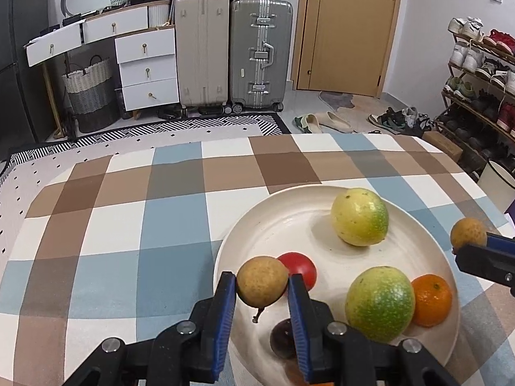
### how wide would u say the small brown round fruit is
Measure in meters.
0.027

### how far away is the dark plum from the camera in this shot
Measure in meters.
0.138

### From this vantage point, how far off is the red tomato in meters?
0.168

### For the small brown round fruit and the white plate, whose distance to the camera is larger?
white plate

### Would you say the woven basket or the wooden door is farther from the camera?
wooden door

